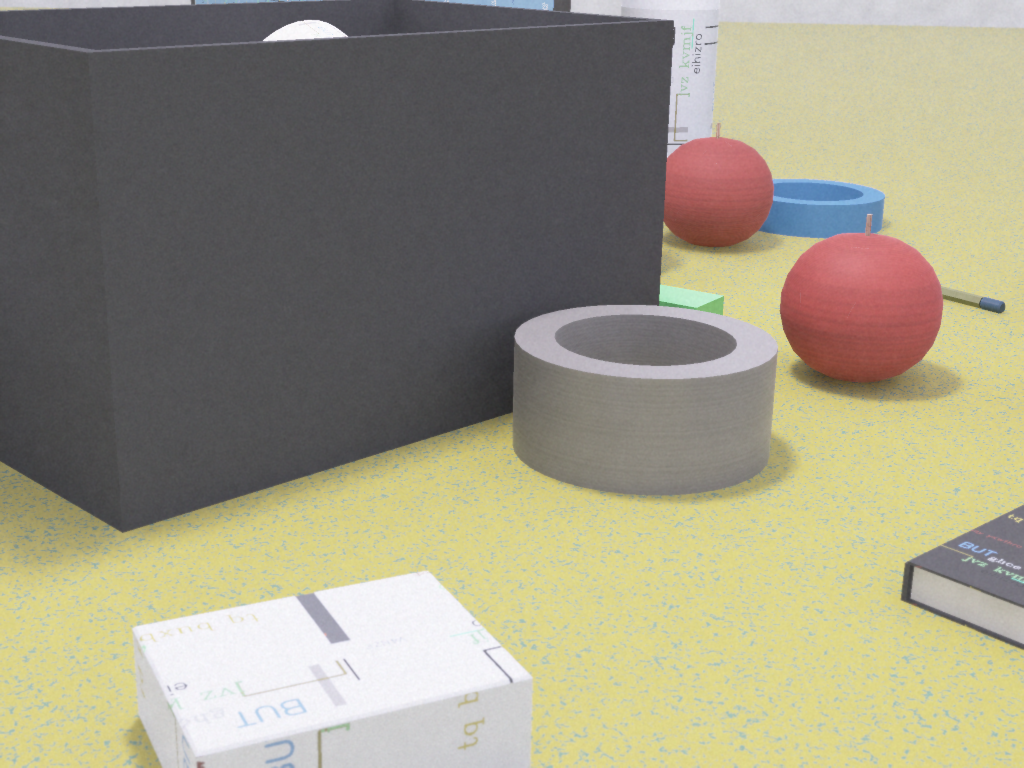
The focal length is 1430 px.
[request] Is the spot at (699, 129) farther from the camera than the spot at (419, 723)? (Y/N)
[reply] Y
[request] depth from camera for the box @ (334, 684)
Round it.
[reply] About 36 centimetres
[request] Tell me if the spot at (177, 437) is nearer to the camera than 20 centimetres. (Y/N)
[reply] N
